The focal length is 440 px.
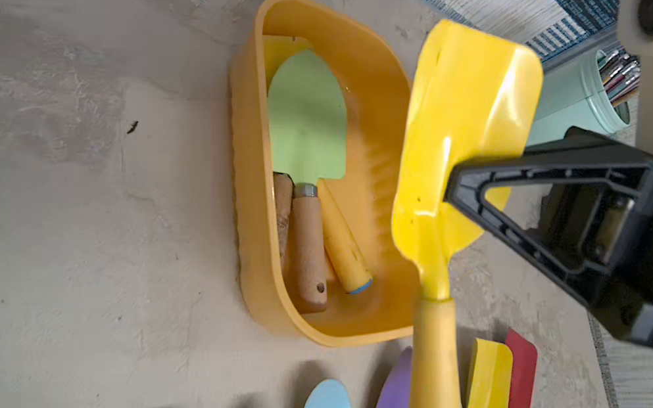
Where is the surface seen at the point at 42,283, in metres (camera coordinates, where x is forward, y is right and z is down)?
(0.253, -0.146, 0.038)

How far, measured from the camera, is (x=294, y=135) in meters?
0.337

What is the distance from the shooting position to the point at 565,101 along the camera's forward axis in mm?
543

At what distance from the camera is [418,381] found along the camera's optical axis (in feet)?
0.565

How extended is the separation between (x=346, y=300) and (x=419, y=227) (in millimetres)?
187

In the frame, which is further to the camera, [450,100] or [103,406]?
[103,406]

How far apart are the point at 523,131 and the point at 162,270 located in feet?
0.746

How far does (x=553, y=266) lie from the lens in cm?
18.2

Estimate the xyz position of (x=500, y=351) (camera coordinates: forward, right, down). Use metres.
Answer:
(0.449, 0.183, 0.145)

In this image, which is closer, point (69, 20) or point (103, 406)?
point (103, 406)

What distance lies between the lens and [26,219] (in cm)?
25.6

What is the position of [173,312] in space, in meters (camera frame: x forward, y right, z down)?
(0.290, -0.092, 0.062)

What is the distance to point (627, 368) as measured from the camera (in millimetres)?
662

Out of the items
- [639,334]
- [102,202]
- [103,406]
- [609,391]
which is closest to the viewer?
[639,334]

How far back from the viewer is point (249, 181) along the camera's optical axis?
1.003 ft

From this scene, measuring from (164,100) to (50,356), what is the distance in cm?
16.2

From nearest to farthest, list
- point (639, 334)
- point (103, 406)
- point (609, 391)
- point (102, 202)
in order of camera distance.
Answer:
point (639, 334) → point (103, 406) → point (102, 202) → point (609, 391)

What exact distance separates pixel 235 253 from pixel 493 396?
299mm

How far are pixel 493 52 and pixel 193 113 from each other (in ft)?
0.769

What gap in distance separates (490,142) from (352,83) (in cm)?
27.0

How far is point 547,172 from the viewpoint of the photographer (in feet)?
0.562

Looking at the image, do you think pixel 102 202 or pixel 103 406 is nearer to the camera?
pixel 103 406

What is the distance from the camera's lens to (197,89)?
342 mm
